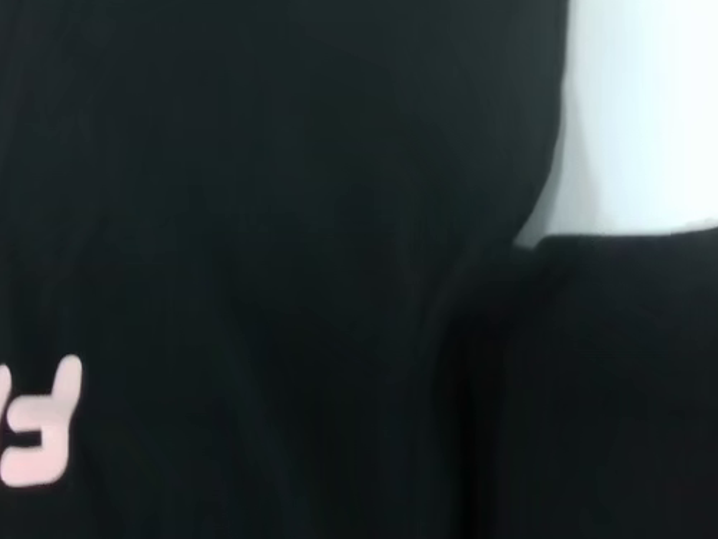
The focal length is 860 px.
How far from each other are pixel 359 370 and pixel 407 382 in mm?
18

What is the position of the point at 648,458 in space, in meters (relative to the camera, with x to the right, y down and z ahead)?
(0.072, 0.047, 0.215)

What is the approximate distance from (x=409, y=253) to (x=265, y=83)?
10.1cm

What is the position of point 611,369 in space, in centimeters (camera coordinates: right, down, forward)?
(6.7, 2.6, 22.7)

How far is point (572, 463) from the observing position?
22.4 cm

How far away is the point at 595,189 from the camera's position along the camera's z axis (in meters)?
0.248

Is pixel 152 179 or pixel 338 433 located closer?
pixel 338 433

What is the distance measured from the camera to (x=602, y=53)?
262 millimetres

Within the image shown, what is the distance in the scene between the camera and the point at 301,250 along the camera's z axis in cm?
29.4

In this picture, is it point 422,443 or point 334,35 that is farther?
point 334,35

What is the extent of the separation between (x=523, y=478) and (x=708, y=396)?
0.170ft

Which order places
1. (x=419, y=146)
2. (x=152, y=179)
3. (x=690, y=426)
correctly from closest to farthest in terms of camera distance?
(x=690, y=426) < (x=419, y=146) < (x=152, y=179)

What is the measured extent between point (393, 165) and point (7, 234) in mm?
182

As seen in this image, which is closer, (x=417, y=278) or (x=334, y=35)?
(x=417, y=278)

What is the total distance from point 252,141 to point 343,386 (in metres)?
0.106

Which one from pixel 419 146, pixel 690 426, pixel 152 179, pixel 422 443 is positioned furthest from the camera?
pixel 152 179

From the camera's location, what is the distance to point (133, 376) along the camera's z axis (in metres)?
0.312

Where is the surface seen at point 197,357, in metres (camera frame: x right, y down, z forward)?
(-0.055, 0.030, 0.300)

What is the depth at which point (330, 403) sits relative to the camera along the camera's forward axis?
267mm

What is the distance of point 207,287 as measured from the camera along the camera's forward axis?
309 millimetres

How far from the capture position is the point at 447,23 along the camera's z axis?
29.5 centimetres

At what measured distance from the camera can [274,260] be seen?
298mm

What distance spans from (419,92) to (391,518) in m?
0.138
